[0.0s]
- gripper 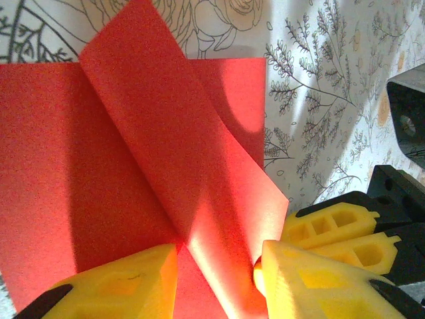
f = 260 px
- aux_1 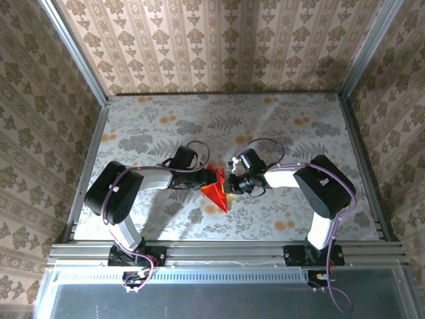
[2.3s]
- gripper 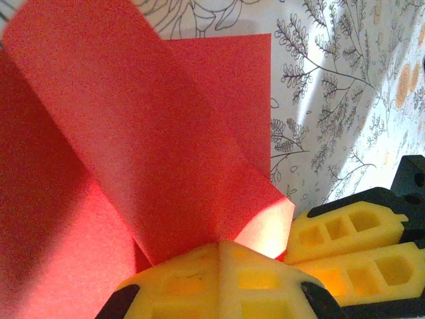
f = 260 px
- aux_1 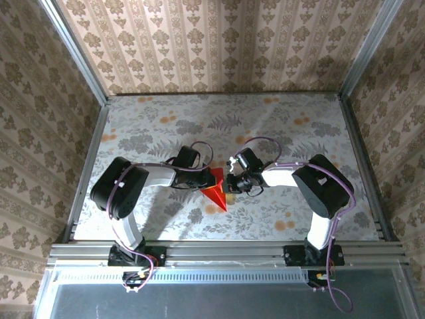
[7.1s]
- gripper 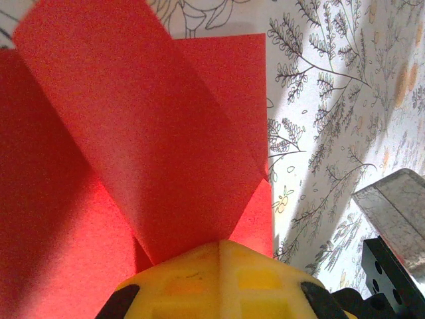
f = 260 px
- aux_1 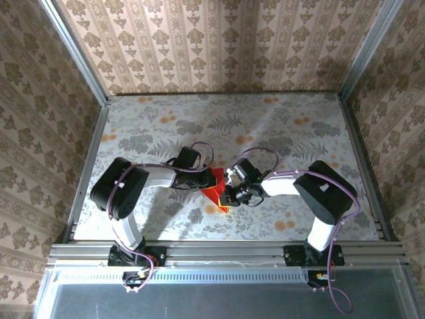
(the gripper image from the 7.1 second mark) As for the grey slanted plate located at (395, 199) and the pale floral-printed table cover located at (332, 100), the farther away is the pale floral-printed table cover.
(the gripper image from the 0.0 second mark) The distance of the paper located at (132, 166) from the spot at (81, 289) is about 1.3 inches.
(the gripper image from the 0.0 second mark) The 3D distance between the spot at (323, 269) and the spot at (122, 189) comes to 2.4 inches.
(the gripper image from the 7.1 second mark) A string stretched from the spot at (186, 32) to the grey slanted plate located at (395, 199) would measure 3.4 inches.
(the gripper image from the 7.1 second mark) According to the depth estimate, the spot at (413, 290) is 4.7 inches from the camera.
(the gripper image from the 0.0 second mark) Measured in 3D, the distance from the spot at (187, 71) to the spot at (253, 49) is 1.7 inches.
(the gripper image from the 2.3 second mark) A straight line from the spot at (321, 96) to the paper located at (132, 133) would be 4.0 inches long.
